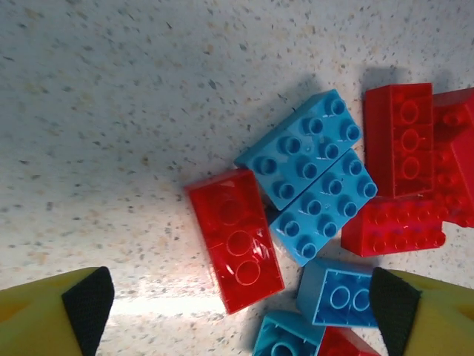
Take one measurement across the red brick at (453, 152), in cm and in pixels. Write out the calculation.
Real size ~ 8.4 cm
Edge pixels: (453, 92), (453, 222)
Apparent size = 222 - 92 = 130 px
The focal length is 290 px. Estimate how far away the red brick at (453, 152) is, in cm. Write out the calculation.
Distance from the camera = focal length * real size / apparent size = 290 * 8.4 / 130 = 18.7 cm
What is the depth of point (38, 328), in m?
0.062
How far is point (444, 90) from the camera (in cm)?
19.9
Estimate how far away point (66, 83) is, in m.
0.129
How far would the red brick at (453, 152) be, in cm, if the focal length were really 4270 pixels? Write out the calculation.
Distance from the camera = focal length * real size / apparent size = 4270 * 8.4 / 130 = 275.9 cm
